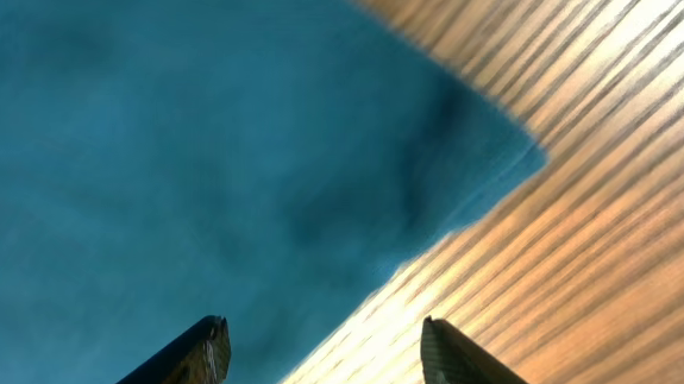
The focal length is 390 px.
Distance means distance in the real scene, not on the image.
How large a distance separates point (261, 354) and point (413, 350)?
59 millimetres

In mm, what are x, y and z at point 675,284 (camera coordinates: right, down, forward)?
(113, 32, 135)

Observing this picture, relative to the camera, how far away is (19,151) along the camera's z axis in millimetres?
113

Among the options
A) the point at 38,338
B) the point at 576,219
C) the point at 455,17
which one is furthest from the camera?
the point at 38,338

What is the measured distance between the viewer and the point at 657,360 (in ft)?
0.493

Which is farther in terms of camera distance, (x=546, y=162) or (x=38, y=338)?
(x=38, y=338)

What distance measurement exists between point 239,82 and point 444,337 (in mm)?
81

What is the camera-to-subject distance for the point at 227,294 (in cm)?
13.6

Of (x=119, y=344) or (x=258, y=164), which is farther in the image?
(x=119, y=344)

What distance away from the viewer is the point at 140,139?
11.1 cm

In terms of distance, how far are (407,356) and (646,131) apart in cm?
10.8

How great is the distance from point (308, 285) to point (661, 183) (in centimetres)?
11.4

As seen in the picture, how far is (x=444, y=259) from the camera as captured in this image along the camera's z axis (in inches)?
5.12

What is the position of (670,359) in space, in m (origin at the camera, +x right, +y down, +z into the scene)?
(0.124, 0.063, 0.150)

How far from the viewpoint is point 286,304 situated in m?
0.139

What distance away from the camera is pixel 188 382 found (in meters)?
0.068

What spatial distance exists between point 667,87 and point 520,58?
41mm

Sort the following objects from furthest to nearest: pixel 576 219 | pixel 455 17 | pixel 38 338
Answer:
pixel 38 338 > pixel 576 219 > pixel 455 17

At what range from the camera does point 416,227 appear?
0.125 meters

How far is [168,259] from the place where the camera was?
0.427 ft

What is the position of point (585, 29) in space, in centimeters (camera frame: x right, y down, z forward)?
(6.1, -4.1, 10.0)

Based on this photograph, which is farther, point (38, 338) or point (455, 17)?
point (38, 338)

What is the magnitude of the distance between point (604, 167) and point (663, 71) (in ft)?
0.091
